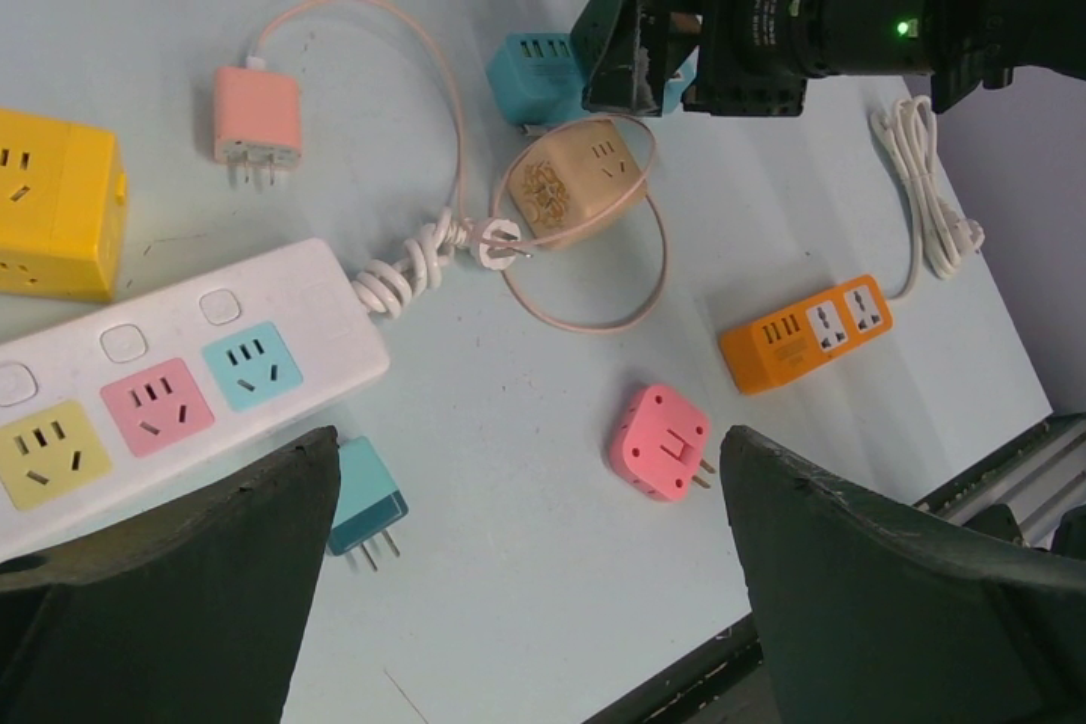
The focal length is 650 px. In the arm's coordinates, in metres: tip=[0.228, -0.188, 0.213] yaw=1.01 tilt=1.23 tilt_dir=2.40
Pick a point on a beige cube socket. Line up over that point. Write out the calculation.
Beige cube socket: at (576, 172)
Where the gripper would land: (364, 512)
Error right in the image ~ 0.102 m
Error up in the image ~ 0.195 m
Image right, in the arm's axes = (cos(yaw), sin(yaw)) = (cos(1.01), sin(1.01)) = (0.532, 0.847)
Image up, in the arm's axes = (-sin(yaw), cos(yaw)) = (-0.847, 0.532)
Move = error right * image right + error up * image up = 0.102 * (0.532, 0.847) + 0.195 * (-0.847, 0.532) = (-0.111, 0.190) m
Target = tip + move = (0.228, -0.188) + (-0.111, 0.190) = (0.117, 0.002) m
Distance to move = sqrt((-0.111)**2 + 0.190**2) = 0.220 m
Lined up to begin with (within 0.02 m)? 0.220 >= 0.02, so no
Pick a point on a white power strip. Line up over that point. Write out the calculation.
White power strip: at (53, 423)
Where the gripper would land: (364, 512)
Error right in the image ~ -0.127 m
Error up in the image ~ 0.030 m
Image right, in the arm's axes = (cos(yaw), sin(yaw)) = (cos(1.01), sin(1.01)) = (0.532, 0.847)
Image up, in the arm's axes = (-sin(yaw), cos(yaw)) = (-0.847, 0.532)
Move = error right * image right + error up * image up = -0.127 * (0.532, 0.847) + 0.030 * (-0.847, 0.532) = (-0.093, -0.092) m
Target = tip + move = (0.228, -0.188) + (-0.093, -0.092) = (0.135, -0.280) m
Distance to move = sqrt((-0.093)**2 + (-0.092)**2) = 0.131 m
Lined up to begin with (within 0.02 m)? 0.131 >= 0.02, so no
